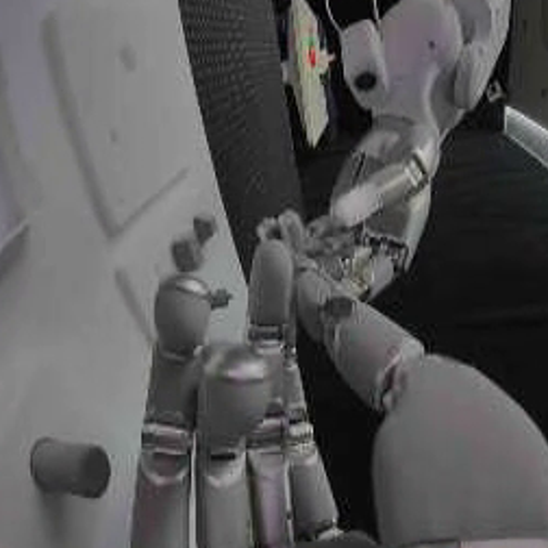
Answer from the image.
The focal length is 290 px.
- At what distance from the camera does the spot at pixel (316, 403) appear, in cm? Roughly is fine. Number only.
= 80
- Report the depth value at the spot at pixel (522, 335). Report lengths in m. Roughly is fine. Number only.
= 0.79
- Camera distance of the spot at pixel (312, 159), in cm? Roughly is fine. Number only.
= 250
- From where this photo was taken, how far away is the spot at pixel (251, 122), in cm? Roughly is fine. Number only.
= 44
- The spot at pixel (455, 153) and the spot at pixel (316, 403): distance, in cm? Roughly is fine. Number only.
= 227
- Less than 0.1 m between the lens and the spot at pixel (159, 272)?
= No.
